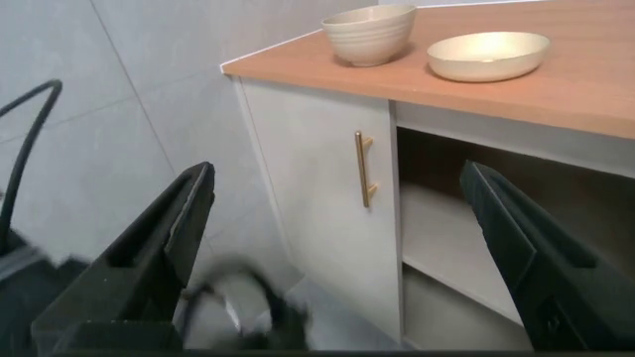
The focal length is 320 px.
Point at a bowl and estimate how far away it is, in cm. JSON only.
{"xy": [367, 31], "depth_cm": 45.5}
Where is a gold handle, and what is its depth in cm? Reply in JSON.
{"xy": [362, 143], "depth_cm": 51.0}
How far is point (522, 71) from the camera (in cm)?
36.9
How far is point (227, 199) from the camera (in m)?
0.831
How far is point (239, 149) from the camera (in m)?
0.807
